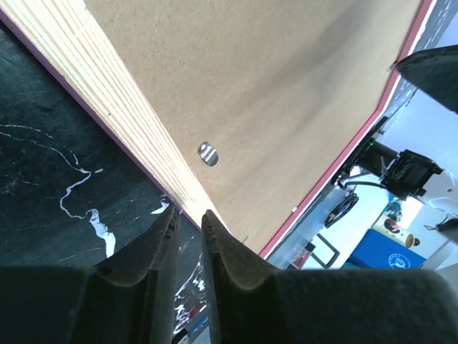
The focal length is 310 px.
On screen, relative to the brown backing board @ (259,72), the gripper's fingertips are lower.
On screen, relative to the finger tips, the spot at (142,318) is lower.
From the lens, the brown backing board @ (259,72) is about 15.7cm away.
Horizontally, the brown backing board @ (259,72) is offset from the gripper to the right.
